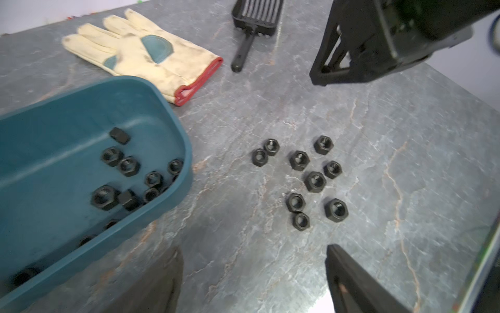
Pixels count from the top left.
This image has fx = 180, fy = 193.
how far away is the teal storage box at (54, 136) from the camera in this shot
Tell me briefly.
The depth is 20.9 cm.
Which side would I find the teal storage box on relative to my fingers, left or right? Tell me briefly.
Left, as far as I can tell.
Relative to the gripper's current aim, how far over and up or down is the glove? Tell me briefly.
I'd say 19.3 cm to the left and 10.1 cm up.
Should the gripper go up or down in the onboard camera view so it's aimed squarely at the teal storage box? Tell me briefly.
Go up to aim at the teal storage box.
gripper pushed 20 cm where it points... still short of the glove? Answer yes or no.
yes
